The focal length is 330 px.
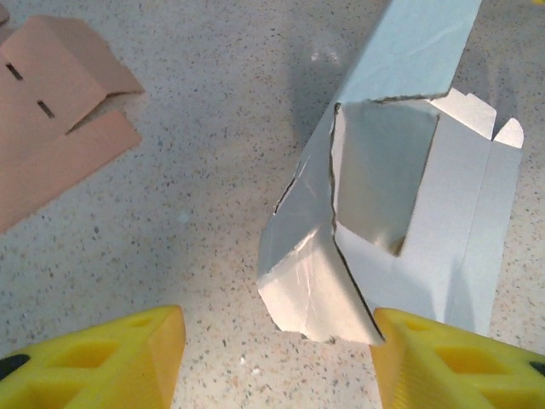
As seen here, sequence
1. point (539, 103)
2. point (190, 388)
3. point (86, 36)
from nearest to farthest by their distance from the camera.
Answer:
point (190, 388)
point (86, 36)
point (539, 103)

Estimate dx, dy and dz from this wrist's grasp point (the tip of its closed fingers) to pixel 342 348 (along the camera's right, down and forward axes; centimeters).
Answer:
(4.6, 6.4, 13.1)

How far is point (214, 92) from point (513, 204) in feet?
0.91

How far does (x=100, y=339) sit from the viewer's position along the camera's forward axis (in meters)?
0.07

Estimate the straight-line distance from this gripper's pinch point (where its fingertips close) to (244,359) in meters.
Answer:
0.14

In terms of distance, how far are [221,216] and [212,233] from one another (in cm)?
1.5

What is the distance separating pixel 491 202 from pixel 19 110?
0.39 m

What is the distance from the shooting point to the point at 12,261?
0.23 meters

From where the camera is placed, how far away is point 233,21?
339mm

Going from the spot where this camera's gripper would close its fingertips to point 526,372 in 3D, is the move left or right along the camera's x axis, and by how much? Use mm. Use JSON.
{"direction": "right", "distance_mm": 44}

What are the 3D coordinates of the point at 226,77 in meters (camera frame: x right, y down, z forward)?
(-0.043, -0.118, 0.309)

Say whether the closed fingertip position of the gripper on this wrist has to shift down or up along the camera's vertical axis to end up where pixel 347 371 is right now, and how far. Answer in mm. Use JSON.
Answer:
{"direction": "down", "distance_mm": 77}

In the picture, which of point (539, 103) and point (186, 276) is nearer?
point (186, 276)

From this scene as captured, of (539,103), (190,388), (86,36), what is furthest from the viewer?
(539,103)

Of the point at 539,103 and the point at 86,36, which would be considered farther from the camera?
the point at 539,103

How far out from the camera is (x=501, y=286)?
0.25m

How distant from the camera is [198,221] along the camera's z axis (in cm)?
25.2

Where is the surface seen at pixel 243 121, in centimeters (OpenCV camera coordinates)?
(-2.6, -7.2, 29.1)

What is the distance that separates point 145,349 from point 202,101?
26.1cm

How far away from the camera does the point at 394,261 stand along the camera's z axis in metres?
0.24

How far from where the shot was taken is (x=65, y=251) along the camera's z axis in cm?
23.6

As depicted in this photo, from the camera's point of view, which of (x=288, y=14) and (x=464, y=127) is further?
(x=288, y=14)

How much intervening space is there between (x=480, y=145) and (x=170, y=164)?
27.2 centimetres

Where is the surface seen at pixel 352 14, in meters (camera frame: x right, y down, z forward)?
(0.088, -0.206, 0.357)

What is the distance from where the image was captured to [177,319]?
0.293 ft

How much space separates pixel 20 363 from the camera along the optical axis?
0.06m

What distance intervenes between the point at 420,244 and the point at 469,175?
0.08 metres
